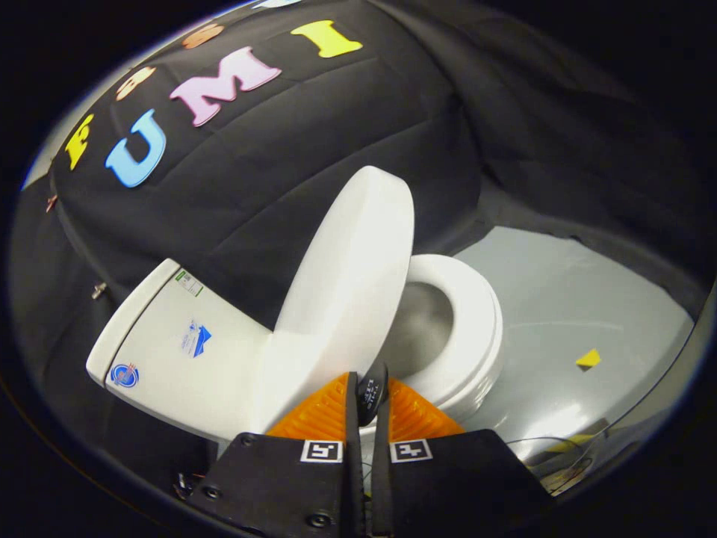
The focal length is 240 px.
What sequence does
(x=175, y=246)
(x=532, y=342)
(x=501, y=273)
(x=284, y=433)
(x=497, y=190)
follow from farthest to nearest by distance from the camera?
1. (x=497, y=190)
2. (x=175, y=246)
3. (x=501, y=273)
4. (x=532, y=342)
5. (x=284, y=433)

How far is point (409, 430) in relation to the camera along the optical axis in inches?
2.98

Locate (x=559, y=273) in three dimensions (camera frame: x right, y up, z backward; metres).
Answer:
(0.484, -0.007, -0.447)

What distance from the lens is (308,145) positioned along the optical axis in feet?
2.09

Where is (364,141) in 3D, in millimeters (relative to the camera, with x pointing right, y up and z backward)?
(13, 447, -654)

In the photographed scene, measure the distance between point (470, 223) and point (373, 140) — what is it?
515mm

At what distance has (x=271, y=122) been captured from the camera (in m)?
0.58

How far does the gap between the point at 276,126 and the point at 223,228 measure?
410 mm

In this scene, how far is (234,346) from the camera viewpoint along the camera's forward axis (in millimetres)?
377

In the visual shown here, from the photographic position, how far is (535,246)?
560 mm

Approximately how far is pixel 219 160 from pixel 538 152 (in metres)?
0.98

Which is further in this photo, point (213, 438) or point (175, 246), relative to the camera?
point (175, 246)

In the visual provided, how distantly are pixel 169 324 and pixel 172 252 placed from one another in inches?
23.26

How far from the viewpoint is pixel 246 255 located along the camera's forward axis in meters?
0.78

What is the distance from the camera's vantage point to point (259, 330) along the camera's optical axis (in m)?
0.45

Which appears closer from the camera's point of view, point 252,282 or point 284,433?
point 284,433

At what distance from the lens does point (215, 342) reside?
353 millimetres
